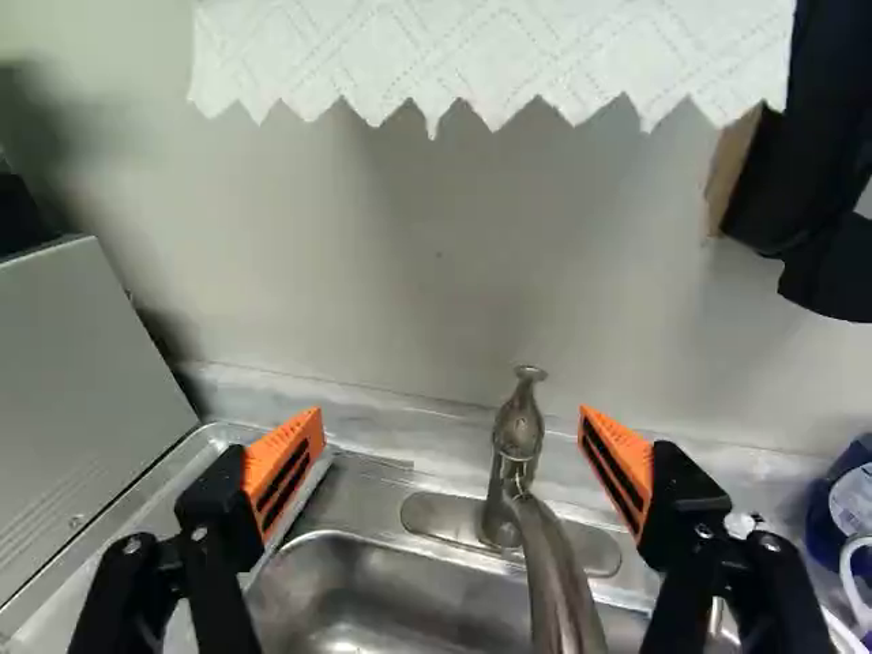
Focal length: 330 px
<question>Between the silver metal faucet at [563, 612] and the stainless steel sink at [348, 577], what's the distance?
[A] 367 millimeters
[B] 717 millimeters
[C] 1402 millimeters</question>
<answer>A</answer>
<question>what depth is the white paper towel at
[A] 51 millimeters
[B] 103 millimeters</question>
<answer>B</answer>
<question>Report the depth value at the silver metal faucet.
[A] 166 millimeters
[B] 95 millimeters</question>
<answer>A</answer>
